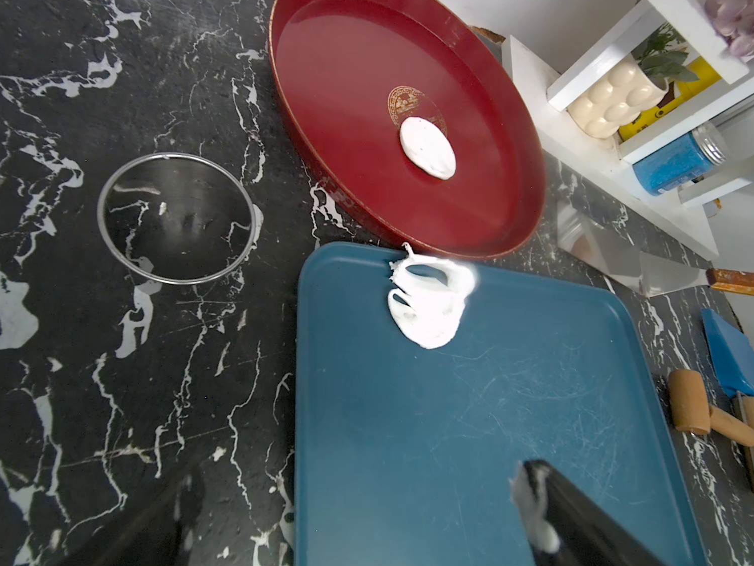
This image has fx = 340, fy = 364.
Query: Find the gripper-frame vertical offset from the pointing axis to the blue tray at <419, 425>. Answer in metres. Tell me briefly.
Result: You'd move 0.093 metres down.
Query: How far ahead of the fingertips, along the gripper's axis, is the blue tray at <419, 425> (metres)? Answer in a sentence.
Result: The fingertips would draw even with the blue tray at <419, 425> after a forward move of 0.102 metres.
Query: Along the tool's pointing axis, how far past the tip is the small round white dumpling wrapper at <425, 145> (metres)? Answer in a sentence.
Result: Along where the gripper points, the separation between its tips and the small round white dumpling wrapper at <425, 145> is 0.281 metres.
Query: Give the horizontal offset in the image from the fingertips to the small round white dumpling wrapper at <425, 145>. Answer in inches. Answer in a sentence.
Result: Lining my fingers up with the small round white dumpling wrapper at <425, 145> takes a sideways move of 2.3 inches right.
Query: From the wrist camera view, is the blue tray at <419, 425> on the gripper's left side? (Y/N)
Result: N.
